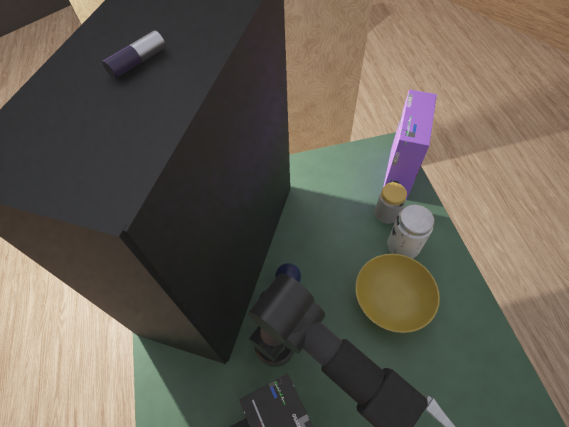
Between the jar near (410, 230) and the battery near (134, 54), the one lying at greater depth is the jar.
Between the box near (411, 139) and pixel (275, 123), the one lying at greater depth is the box near (411, 139).
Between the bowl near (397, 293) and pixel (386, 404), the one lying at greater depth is the bowl near (397, 293).
